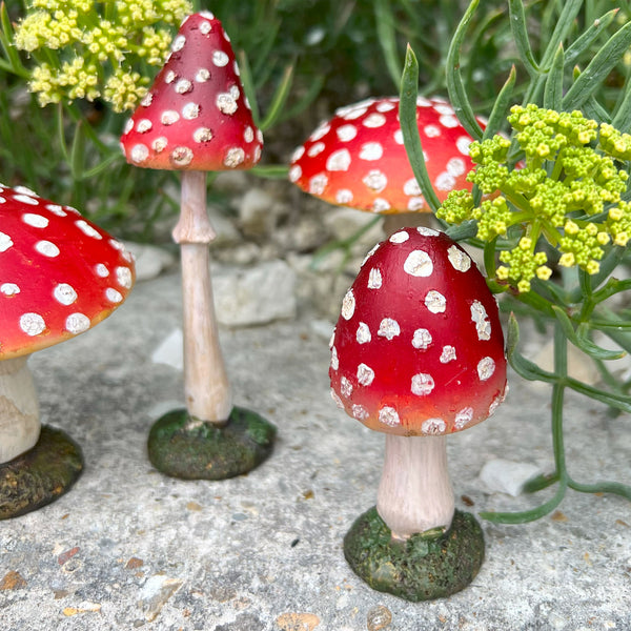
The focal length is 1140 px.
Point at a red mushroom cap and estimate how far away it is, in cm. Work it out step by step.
Location: (418, 339)
Endpoints: (418, 433), (422, 227)
Size in pixels = √((422 - 418)² + (433 - 227)²) = 206 px
Actual size ≈ 5.0 cm
Distance from the camera = focal length · actual size / size in pixels = 1140 · 5.0 / 206 = 27.7 cm
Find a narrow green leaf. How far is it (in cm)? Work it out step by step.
Location: (413, 126)
Endpoints: (407, 48), (432, 210)
Size in pixels = √((432 - 407)² + (210 - 48)²) = 164 px
Actual size ≈ 4.2 cm
Distance from the camera = focal length · actual size / size in pixels = 1140 · 4.2 / 164 = 29.2 cm
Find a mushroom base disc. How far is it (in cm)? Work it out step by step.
Location: (415, 557)
Endpoints: (344, 554), (482, 560)
Size in pixels = √((482 - 344)² + (560 - 554)²) = 138 px
Actual size ≈ 3.8 cm
Distance from the camera = focal length · actual size / size in pixels = 1140 · 3.8 / 138 = 31.4 cm
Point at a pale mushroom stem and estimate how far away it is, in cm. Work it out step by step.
Location: (200, 309)
Endpoints: (189, 172), (208, 421)
Size in pixels = √((208 - 189)² + (421 - 172)²) = 250 px
Actual size ≈ 7.7 cm
Distance from the camera = focal length · actual size / size in pixels = 1140 · 7.7 / 250 = 35.1 cm
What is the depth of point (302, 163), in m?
0.348
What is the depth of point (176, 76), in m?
0.312
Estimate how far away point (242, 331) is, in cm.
46.6
